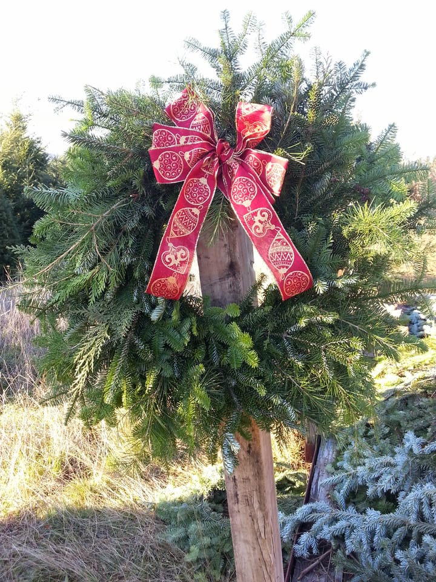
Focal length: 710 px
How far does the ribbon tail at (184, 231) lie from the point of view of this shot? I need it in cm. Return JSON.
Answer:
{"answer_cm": 131.6}
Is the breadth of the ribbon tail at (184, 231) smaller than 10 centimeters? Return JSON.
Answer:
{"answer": true}
